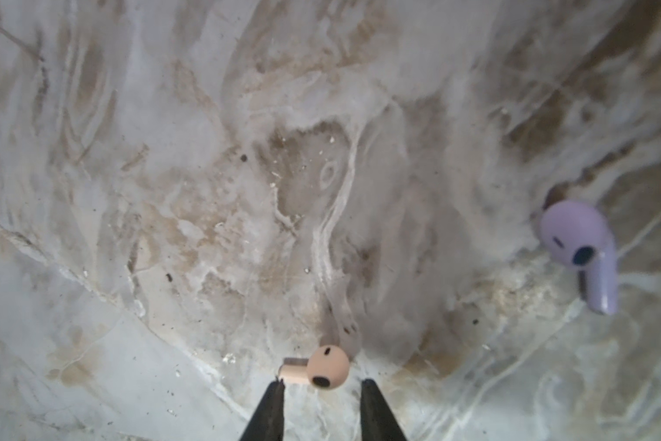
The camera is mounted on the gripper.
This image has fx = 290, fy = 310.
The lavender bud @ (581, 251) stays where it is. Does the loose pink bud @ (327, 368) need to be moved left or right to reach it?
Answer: Right.
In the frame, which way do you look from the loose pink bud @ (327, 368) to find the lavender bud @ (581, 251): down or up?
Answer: Up.
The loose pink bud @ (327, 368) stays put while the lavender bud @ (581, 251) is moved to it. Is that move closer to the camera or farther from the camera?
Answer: Farther.
